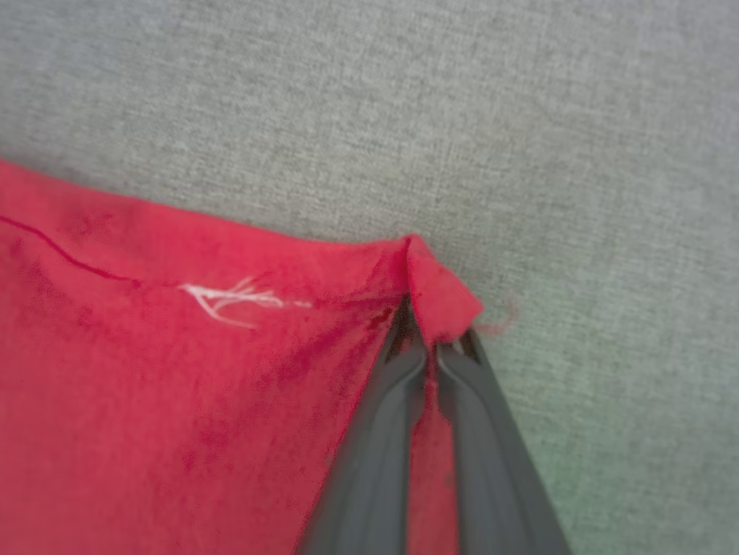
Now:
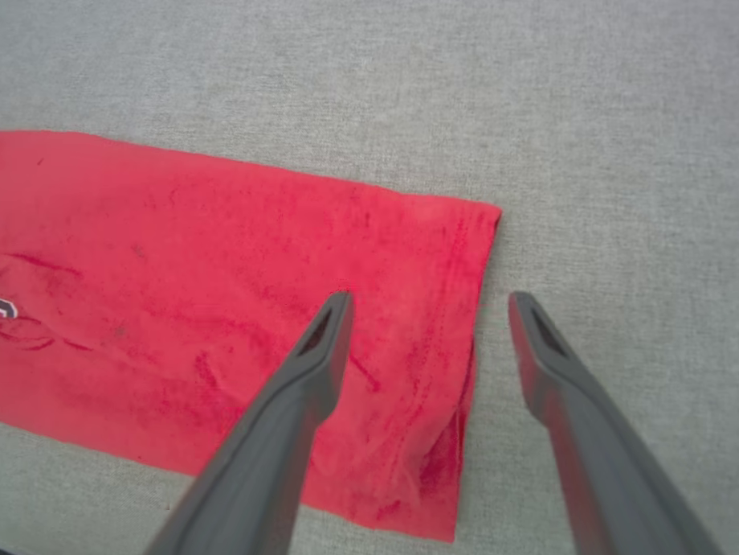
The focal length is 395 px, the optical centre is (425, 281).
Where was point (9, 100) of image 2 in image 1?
out of view
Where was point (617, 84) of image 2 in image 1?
[682, 505]
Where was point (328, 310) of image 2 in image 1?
moved
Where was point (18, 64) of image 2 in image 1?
out of view
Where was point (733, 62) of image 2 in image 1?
out of view
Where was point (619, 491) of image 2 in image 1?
on the gripper
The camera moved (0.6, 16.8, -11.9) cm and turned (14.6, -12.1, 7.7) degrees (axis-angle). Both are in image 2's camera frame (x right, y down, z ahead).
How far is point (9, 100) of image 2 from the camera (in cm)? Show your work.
Match in image 1: out of view, so can't triangulate
Depth ≈ 24.3 cm
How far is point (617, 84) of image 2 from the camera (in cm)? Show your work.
Match in image 1: (682, 505)
Lens distortion: too large to triangulate
Depth ≈ 18.9 cm
